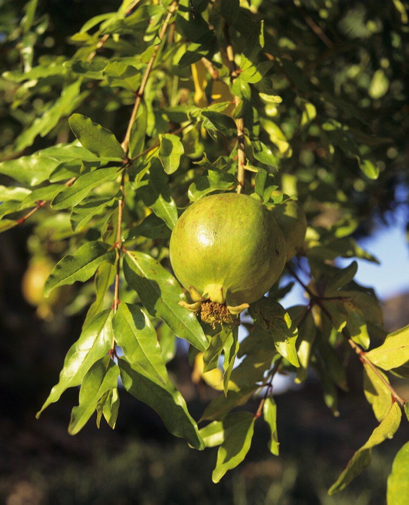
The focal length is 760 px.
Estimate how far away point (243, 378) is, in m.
0.526
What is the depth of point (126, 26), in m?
0.548
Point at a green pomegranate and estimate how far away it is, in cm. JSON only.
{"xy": [226, 253], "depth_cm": 42.6}
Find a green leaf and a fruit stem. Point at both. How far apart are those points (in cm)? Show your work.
Green leaf: at (82, 355), depth ≈ 47.6 cm
Fruit stem: at (238, 120), depth ≈ 51.4 cm
Difference across the image ≈ 18.2 cm
Depth difference = 51.4 − 47.6 = 3.8 cm
Straight-line distance = √(difference across the image² + depth difference²) = √(18.2² + 3.8²) = 18.6 cm
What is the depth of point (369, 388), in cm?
51.3
